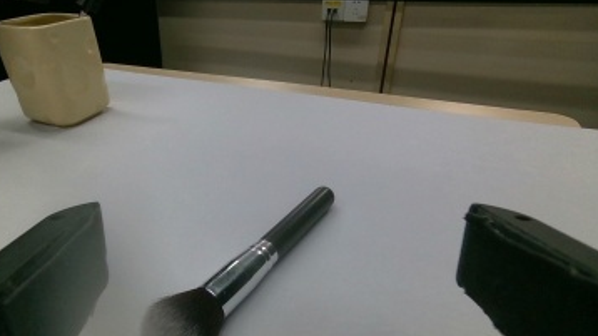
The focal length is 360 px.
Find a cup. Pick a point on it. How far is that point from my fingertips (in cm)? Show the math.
Where the fingertips would meet: at (276, 211), depth ≈ 11.2 cm
Cup: at (54, 69), depth ≈ 37.6 cm
Ahead = object depth - fingertip depth = 37.6 - 11.2 = 26.4 cm
Right of the fingertips ≈ -21.0 cm
Down from the fingertips ≈ -13.2 cm
Straight-line distance = sqrt(ahead^2 + right^2 + down^2) = sqrt(26.4^2 + (-21.0)^2 + (-13.2)^2) = 36.2 cm
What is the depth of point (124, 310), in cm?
20.0
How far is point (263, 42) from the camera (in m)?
1.542
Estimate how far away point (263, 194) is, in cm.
28.8
